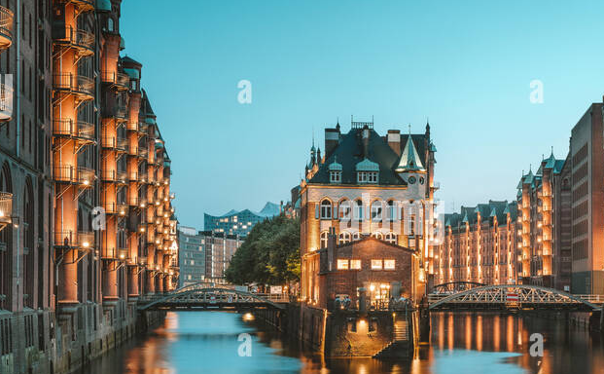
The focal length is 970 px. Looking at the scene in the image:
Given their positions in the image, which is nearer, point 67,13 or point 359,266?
point 67,13

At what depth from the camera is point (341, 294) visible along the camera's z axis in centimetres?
6945

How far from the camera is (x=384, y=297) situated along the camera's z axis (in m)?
70.3

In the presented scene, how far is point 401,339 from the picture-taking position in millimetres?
68545

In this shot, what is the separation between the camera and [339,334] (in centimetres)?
6743

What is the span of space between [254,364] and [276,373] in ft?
20.9

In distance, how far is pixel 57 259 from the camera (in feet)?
168

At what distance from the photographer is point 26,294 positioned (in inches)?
1725

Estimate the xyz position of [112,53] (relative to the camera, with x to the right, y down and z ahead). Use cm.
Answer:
(-1364, -960, 7296)

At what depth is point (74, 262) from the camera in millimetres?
52753

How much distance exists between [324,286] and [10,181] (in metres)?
34.4

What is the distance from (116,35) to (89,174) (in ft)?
67.7

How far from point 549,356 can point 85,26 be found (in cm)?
3926

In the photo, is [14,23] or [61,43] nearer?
[14,23]

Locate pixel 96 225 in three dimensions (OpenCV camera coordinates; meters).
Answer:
(-13.84, 2.69, 67.33)

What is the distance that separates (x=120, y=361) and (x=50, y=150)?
2063 cm

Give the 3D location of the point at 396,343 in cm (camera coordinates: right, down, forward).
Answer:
(674, 1116, 6837)

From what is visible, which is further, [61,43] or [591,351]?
[591,351]

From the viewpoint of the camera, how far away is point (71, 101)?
53.6 meters

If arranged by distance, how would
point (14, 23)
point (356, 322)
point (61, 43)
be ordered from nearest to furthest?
point (14, 23) < point (61, 43) < point (356, 322)

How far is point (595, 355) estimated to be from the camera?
69.9 m

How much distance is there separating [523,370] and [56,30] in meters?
34.2

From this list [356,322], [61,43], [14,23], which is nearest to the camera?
[14,23]
